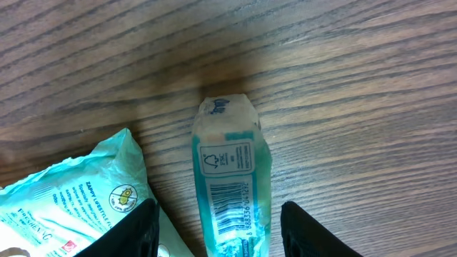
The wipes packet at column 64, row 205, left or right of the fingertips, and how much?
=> left: 2.9 inches
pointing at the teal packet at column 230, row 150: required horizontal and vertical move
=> right: 0.1 inches / up: 1.3 inches
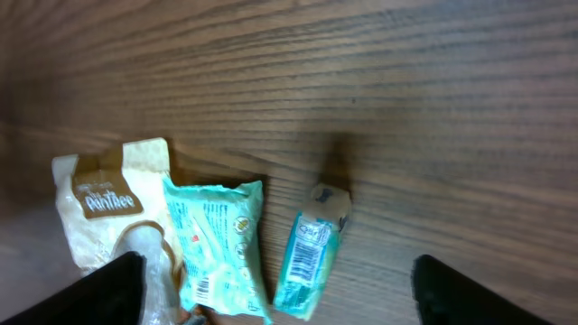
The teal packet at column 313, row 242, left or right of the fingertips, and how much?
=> right: 0.6 inches
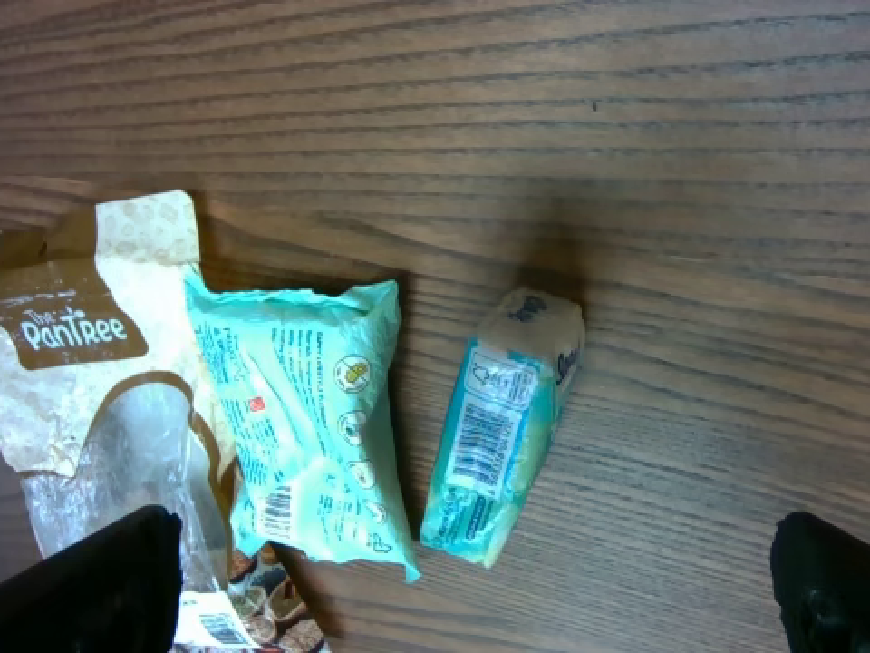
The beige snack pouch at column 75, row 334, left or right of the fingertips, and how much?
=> left: 7.1 inches
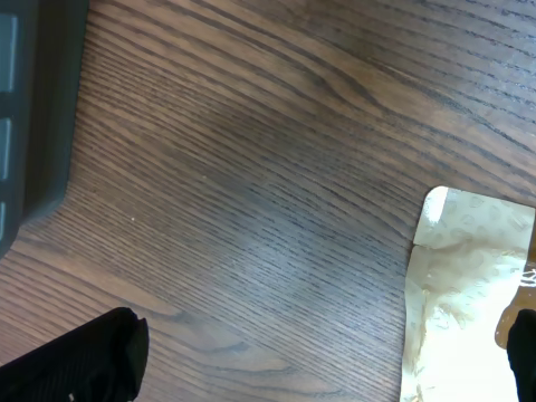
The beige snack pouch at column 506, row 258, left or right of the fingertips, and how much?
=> right: 3.3 inches
